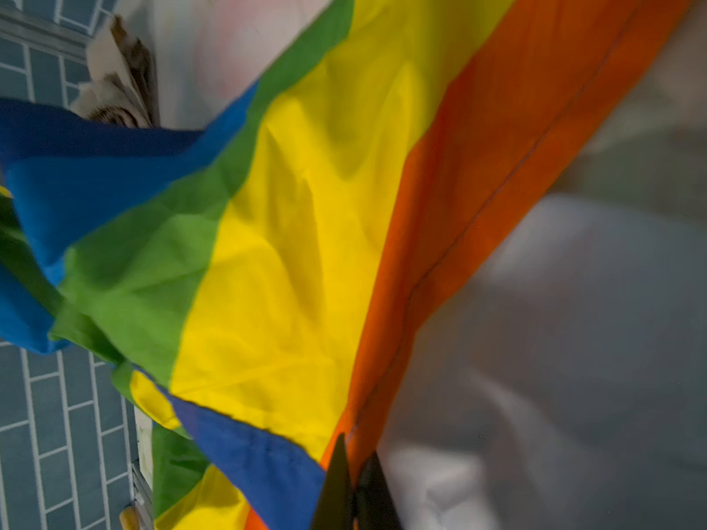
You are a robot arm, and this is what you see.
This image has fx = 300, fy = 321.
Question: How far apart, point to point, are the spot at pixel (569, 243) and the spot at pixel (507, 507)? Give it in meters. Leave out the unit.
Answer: 0.094

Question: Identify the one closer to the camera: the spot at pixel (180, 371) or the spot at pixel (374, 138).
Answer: spot at pixel (374, 138)

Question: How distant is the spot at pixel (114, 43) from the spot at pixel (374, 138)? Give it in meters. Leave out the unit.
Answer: 0.387

